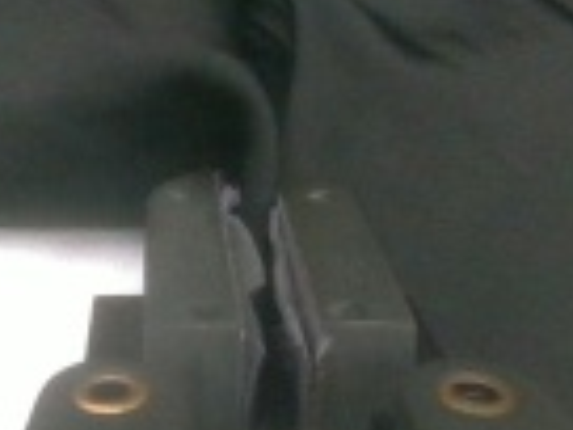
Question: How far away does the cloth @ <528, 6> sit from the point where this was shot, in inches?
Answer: 8

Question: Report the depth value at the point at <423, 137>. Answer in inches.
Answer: 7

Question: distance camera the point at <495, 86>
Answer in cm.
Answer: 20

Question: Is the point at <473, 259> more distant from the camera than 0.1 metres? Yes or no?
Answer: Yes

